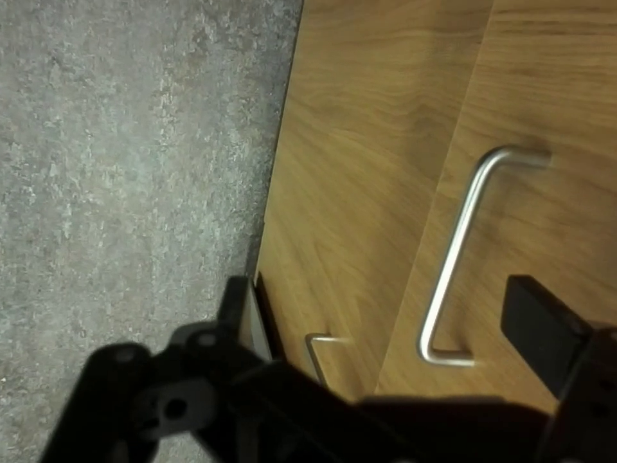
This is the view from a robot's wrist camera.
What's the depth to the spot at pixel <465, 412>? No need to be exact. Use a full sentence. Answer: Seen from the camera, the spot at pixel <465, 412> lies at a depth of 9 centimeters.
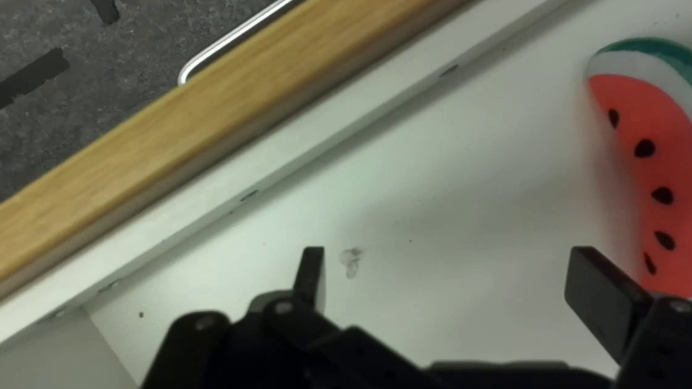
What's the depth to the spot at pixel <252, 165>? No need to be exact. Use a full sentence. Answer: Seen from the camera, the spot at pixel <252, 165> lies at a depth of 16 centimeters.
